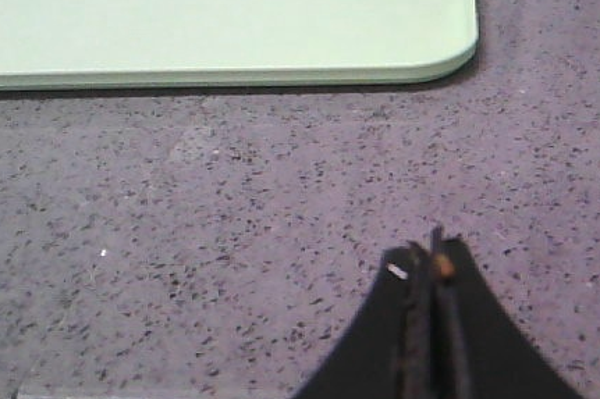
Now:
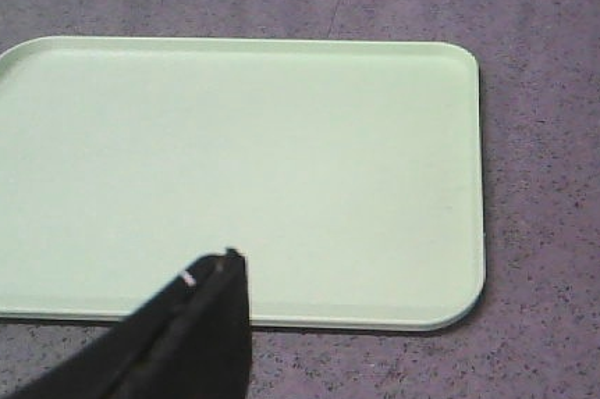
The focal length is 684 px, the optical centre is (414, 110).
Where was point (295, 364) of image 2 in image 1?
[271, 113]
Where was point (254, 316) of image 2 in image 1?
[228, 79]
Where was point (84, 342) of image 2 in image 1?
[39, 107]
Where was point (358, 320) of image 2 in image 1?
[339, 71]
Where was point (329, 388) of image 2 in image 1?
[307, 126]
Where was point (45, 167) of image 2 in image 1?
[16, 4]
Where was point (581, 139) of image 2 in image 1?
out of view
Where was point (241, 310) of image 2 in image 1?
on the gripper
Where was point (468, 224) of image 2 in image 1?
[460, 21]
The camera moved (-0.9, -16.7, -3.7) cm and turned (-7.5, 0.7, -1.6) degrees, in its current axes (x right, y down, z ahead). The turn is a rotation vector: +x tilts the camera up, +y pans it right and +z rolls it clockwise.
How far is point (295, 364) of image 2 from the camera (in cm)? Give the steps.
In image 1: (271, 113)
Lens distortion: small
Without the rotation = (271, 113) rotated by (7.5, -0.7, 1.6) degrees = (262, 19)
Parallax in y = 19 − 364 = -345 px
Pixels from centre = 19 − 110 = -91 px
Depth = (focal length × move down − pixels from centre × move ahead) / parallax = (684 × (-16.7) − (-91) × (-3.7)) / (-345) = (-11422.8 − 336.7) / (-345) = -11759.5 / (-345) = 34.1 cm
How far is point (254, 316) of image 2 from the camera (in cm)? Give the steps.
In image 1: (228, 79)
Lens distortion: small
Without the rotation = (228, 79) rotated by (7.5, -0.7, 1.6) degrees = (218, -17)
Parallax in y = -17 − 316 = -333 px
Pixels from centre = -17 − 110 = -127 px
Depth = (focal length × move down − pixels from centre × move ahead) / parallax = (684 × (-16.7) − (-127) × (-3.7)) / (-333) = (-11422.8 − 469.9) / (-333) = -11892.7 / (-333) = 35.7 cm
